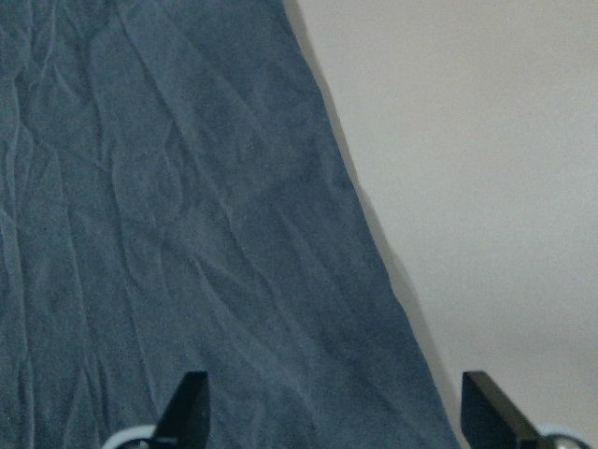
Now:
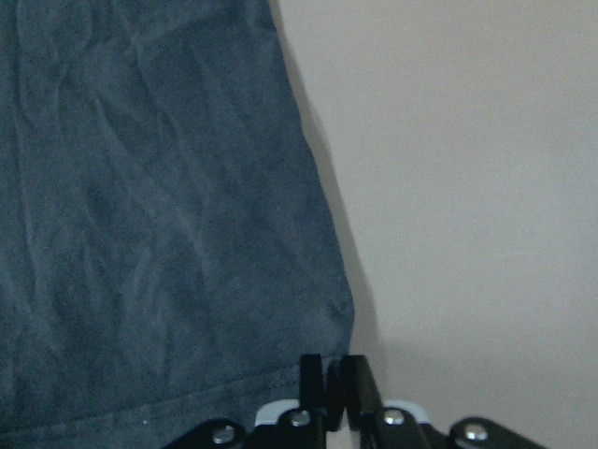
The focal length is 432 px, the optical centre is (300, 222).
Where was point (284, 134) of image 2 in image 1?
[374, 294]
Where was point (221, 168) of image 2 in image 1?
[320, 329]
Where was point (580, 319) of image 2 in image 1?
out of view
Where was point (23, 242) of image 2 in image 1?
[149, 400]
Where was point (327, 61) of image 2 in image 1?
[405, 216]
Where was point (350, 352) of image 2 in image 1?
out of view
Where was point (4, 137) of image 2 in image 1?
[117, 300]
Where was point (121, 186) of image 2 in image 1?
[231, 347]
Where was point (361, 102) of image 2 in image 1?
[442, 257]
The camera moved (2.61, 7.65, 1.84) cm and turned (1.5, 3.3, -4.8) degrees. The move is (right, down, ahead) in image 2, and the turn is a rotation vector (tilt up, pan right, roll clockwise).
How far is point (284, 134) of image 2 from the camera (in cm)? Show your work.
In image 1: (374, 294)
Lens distortion: small
Without the rotation = (374, 294) rotated by (-1.5, -3.3, 4.8) degrees = (342, 310)
Parallax in y = 310 - 134 = 176 px
Pixels from centre = 310 - 222 = 88 px
Depth = (focal length * move down - pixels from centre * move ahead) / parallax = (432 * 7.65 - 88 * 1.84) / 176 = (3304.8 - 161.92) / 176 = 3142.88 / 176 = 17.9 cm
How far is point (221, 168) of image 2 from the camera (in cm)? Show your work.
In image 1: (320, 329)
Lens distortion: small
Without the rotation = (320, 329) rotated by (-1.5, -3.3, 4.8) degrees = (286, 341)
Parallax in y = 341 - 168 = 173 px
Pixels from centre = 341 - 222 = 119 px
Depth = (focal length * move down - pixels from centre * move ahead) / parallax = (432 * 7.65 - 119 * 1.84) / 173 = (3304.8 - 218.96) / 173 = 3085.84 / 173 = 17.8 cm
